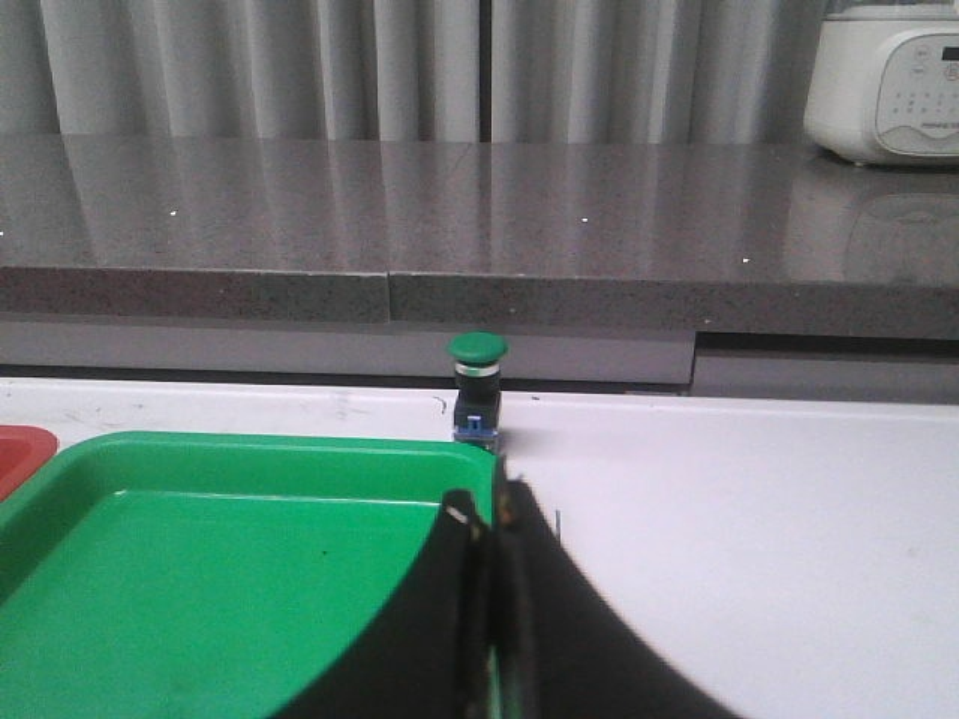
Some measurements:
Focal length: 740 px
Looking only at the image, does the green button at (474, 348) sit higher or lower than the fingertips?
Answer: higher
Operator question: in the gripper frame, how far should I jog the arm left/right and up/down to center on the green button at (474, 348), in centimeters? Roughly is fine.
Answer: left: 1 centimetre and down: 9 centimetres
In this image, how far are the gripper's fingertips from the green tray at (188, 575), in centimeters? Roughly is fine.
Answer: 31 centimetres
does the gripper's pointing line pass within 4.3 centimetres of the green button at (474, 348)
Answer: no
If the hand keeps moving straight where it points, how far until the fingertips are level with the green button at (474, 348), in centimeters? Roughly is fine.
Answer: 33 centimetres
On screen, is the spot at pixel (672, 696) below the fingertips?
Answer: yes
